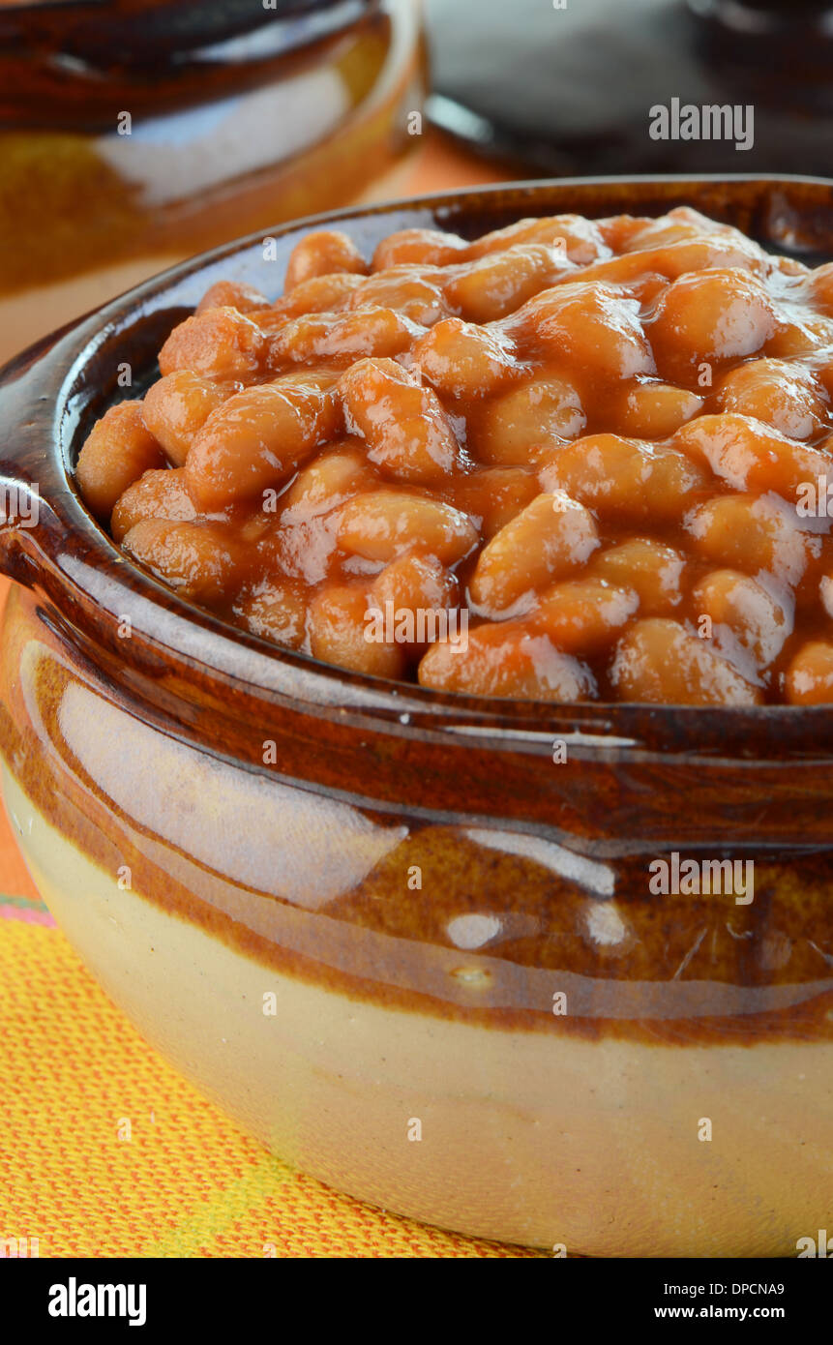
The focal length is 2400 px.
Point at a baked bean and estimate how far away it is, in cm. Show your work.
Position in the image: (671, 262)
Edge pixels: (581, 273), (754, 254)
Size in pixels = √((754 - 581)² + (273 - 254)²) = 174 px
Actual size ≈ 1.4 cm
Depth = focal length × actual size / size in pixels = 2400 × 1.4 / 174 = 19.3 cm
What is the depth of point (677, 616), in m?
0.167
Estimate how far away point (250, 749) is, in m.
0.166
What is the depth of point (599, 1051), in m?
0.162
